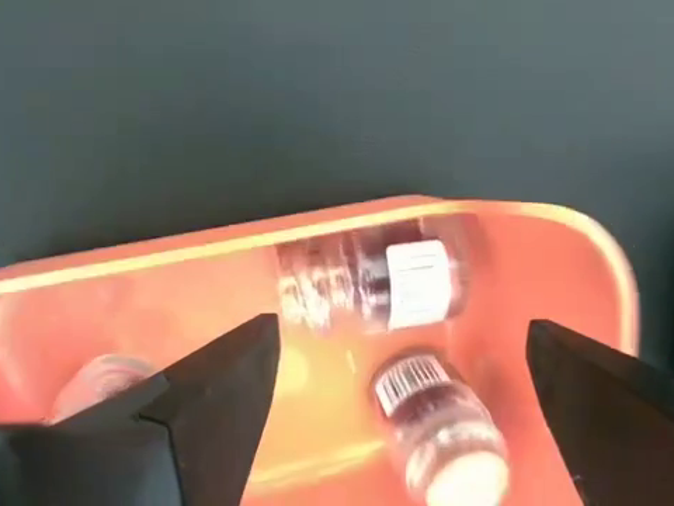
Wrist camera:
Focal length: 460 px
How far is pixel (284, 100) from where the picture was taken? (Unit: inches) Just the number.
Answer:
6.0
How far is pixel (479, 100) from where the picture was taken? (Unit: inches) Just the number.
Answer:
6.3
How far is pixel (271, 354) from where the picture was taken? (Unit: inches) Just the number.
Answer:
3.9
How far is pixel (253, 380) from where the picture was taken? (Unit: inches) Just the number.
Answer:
3.4
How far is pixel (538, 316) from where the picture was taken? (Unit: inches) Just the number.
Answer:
5.3
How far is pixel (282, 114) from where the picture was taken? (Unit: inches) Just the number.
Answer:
6.0
